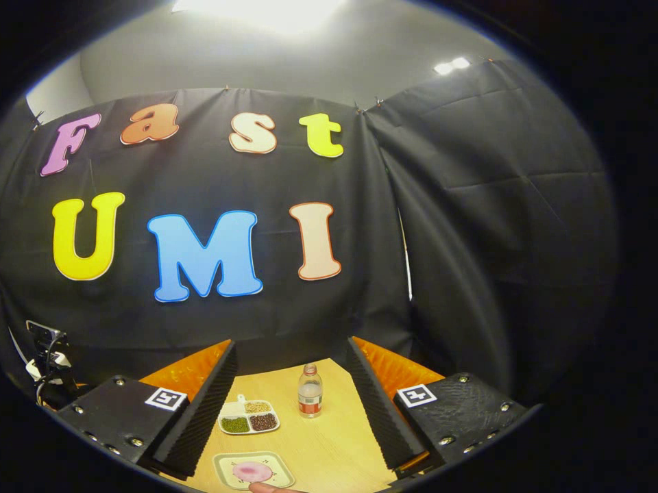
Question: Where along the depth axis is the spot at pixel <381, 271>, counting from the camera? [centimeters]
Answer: It's 79.5 centimeters away.

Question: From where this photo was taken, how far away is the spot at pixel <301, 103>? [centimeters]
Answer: 75.9 centimeters.

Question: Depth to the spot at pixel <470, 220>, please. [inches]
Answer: About 23.1 inches.

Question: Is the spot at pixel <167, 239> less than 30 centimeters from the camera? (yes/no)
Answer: no

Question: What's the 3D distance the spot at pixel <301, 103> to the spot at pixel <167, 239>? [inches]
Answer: That's roughly 32.4 inches.

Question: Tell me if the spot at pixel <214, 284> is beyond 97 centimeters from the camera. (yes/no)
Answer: no

